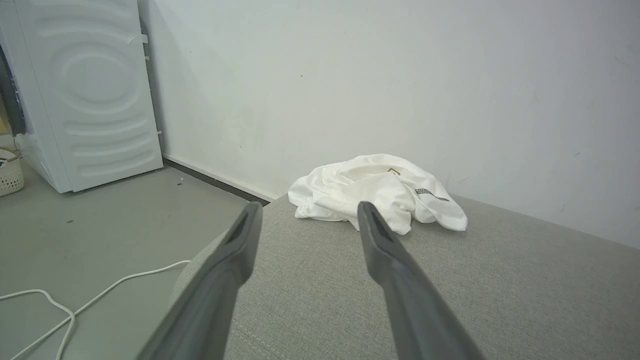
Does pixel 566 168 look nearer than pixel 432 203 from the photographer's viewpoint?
No

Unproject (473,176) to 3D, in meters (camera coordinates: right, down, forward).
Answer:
(0.413, 0.002, 0.648)

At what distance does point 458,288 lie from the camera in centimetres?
28.4

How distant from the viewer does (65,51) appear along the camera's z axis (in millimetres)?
883

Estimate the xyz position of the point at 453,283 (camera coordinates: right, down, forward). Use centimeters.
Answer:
(16.0, 12.9, 28.9)

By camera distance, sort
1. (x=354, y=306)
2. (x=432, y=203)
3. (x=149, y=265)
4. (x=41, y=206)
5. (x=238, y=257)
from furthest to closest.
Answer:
(x=41, y=206) > (x=149, y=265) > (x=432, y=203) > (x=354, y=306) > (x=238, y=257)

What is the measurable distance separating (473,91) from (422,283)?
0.667 meters

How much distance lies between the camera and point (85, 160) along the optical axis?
1053 mm

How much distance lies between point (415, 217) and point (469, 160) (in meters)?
0.361

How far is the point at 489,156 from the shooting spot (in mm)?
613

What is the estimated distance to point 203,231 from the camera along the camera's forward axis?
0.939m

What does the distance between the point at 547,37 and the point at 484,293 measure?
1.802 ft

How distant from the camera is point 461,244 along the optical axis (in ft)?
1.155

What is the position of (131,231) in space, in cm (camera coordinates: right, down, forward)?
(-70.0, 21.1, 90.9)

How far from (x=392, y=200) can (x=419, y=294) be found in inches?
13.17

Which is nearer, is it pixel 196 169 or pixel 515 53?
pixel 515 53

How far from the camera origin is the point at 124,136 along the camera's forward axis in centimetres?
116.3

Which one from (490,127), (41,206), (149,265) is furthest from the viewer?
(41,206)

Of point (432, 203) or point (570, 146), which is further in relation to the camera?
point (570, 146)

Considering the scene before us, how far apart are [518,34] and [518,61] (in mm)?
57

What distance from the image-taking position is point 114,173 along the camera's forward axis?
1174 millimetres

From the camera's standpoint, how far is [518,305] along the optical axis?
0.866ft

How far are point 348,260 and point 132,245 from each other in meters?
0.872
